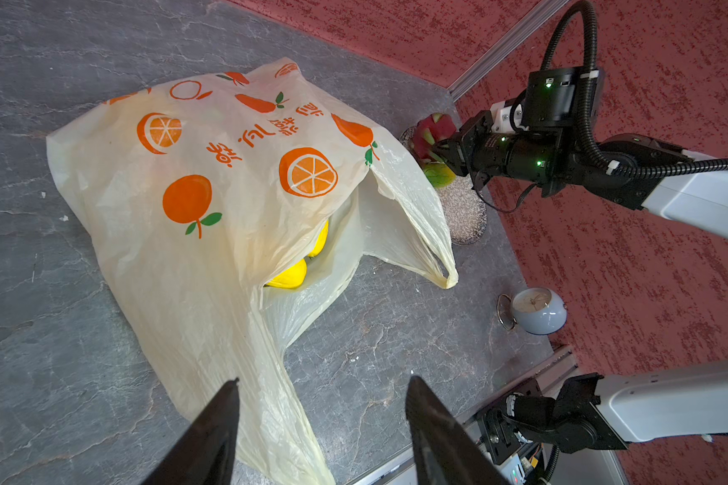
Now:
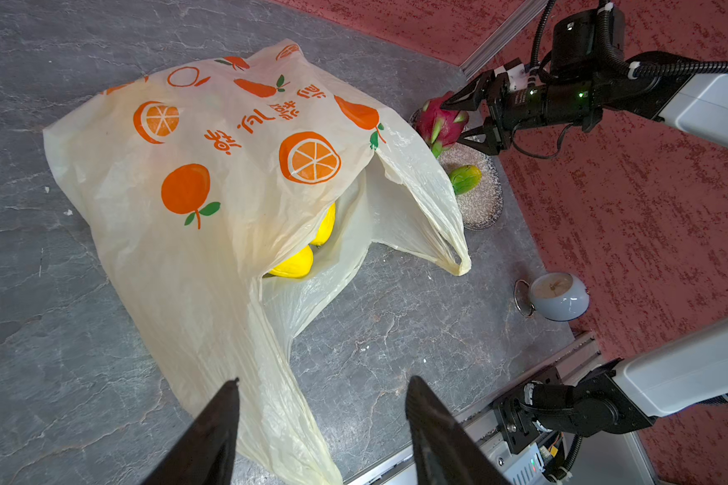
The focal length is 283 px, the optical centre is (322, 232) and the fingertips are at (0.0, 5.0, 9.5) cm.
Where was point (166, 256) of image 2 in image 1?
[166, 264]
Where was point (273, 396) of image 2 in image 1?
[272, 402]
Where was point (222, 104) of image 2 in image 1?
[223, 118]
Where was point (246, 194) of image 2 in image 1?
[247, 206]
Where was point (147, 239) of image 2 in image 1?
[148, 247]
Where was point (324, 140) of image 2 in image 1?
[322, 155]
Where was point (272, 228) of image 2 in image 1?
[272, 239]
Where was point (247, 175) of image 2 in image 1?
[248, 187]
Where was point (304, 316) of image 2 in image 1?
[296, 326]
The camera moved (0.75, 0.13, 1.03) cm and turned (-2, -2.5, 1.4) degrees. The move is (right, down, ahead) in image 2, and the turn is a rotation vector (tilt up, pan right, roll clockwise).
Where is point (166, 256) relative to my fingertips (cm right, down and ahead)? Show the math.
In image 1: (166, 264)
Lens distortion: small
With the camera's turn undone = (166, 264) rotated by (2, 2.5, -1.4) degrees = (183, 257)
Disparity in x = 183 - 166 = 17 px
Pixels from centre = 183 - 322 = -139 px
Depth = (focal length * move right - pixels from centre * move ahead) / disparity = (283 * 0.75 - (-139) * 1.03) / 17 = (212.25 - (-143.17)) / 17 = 355.42 / 17 = 20.9 cm
Right of the camera = (x - centre x) * depth / focal length = (166 - 322) * 20.9 / 283 = -11.5 cm
Down from the camera = (y - centre y) * depth / focal length = (256 - 232) * 20.9 / 283 = 1.8 cm
From the fingertips = (right, down, depth) - fingertips = (-11.5, 1.8, 20.9) - (0.0, 5.0, 9.5) = (-11.5, -3.2, 11.4) cm
If I closed now, would that point be between the fingertips? no
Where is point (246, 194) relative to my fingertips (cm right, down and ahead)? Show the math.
In image 1: (247, 206)
Lens distortion: small
With the camera's turn undone = (247, 206) rotated by (2, 2.5, -1.4) degrees = (259, 198)
Disparity in x = 259 - 246 = 13 px
Pixels from centre = 259 - 322 = -63 px
Depth = (focal length * move right - pixels from centre * move ahead) / disparity = (283 * 0.75 - (-63) * 1.03) / 13 = (212.25 - (-64.89)) / 13 = 277.14 / 13 = 21.3 cm
Right of the camera ~ -5.8 cm
Down from the camera ~ -2.6 cm
From the fingertips = (right, down, depth) - fingertips = (-5.8, -2.6, 21.3) - (0.0, 5.0, 9.5) = (-5.8, -7.6, 11.8) cm
If I closed now, would that point be between the fingertips? no
